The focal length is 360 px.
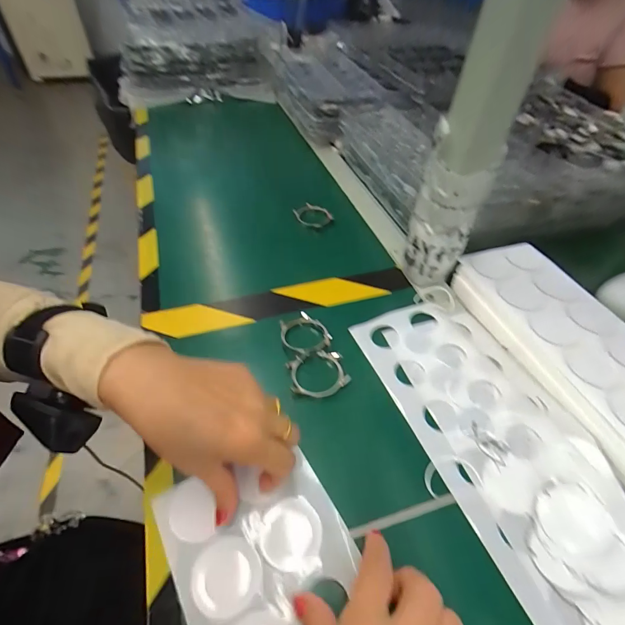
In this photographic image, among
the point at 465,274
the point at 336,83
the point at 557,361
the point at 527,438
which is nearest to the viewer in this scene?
the point at 527,438

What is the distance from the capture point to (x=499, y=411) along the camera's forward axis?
306 mm

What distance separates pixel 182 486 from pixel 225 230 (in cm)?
90.8

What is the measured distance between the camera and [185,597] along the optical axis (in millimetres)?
220

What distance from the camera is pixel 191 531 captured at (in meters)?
0.24

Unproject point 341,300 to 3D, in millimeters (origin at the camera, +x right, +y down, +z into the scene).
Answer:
(32, -14, 405)

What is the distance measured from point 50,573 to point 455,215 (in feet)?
1.83

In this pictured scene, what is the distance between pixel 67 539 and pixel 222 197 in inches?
31.10

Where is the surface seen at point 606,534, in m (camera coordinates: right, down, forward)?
(0.199, 0.150, 0.242)

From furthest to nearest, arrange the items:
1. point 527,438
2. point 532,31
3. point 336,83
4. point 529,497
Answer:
point 336,83
point 527,438
point 529,497
point 532,31

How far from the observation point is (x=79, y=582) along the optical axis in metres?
0.38

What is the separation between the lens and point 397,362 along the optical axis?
348 mm

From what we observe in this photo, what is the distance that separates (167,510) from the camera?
0.25 meters

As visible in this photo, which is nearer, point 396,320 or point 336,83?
point 396,320

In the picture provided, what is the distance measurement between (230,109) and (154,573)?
31.32 inches

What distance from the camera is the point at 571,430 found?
0.978 ft

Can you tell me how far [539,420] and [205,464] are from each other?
10.65 inches

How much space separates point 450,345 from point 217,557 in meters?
0.27

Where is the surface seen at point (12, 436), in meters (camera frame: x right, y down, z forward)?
(-0.234, 0.097, 0.278)

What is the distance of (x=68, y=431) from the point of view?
0.785ft

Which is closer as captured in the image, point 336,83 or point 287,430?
point 287,430

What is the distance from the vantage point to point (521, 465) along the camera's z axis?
0.28 metres
